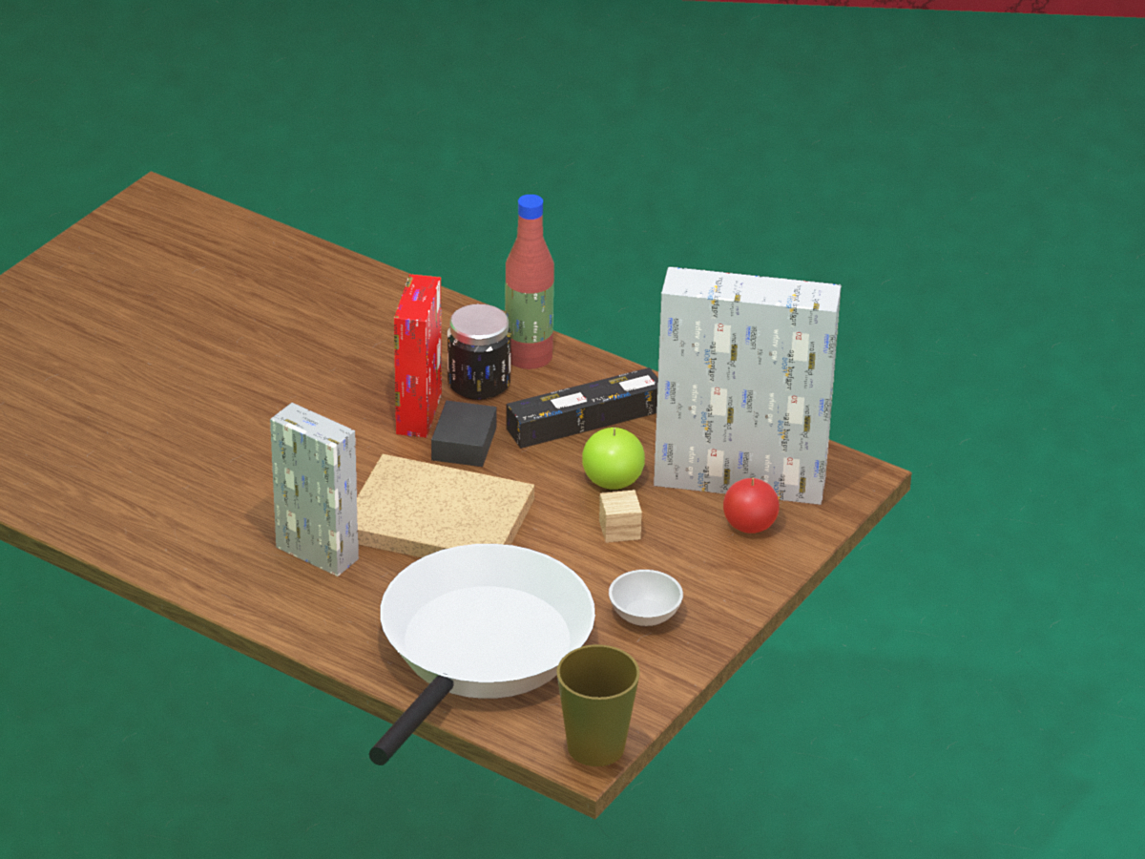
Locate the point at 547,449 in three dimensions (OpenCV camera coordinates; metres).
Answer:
(-0.031, 0.024, 3.987)

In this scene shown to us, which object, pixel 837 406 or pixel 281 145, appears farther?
pixel 281 145

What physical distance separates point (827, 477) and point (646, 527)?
0.794ft

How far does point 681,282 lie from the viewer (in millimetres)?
3782

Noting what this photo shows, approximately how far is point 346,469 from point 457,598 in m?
0.197

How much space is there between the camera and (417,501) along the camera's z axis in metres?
3.862

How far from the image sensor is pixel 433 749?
4.762 metres

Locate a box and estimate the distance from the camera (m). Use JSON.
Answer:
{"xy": [418, 355], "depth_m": 3.928}

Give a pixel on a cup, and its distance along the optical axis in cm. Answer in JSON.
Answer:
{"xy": [597, 701], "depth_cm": 346.3}

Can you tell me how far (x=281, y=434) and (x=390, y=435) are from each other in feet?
1.008

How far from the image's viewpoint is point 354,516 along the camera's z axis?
376.8 cm

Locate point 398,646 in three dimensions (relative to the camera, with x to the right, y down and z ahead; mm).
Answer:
(-193, 241, 3642)

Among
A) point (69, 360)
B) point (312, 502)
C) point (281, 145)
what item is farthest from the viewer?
point (281, 145)

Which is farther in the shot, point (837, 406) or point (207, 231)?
point (837, 406)

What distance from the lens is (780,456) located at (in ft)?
12.715

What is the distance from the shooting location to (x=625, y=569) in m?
3.805

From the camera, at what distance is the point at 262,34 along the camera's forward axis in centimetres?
639.7

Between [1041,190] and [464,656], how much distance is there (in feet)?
8.577

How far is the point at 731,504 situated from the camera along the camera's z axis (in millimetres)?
3834
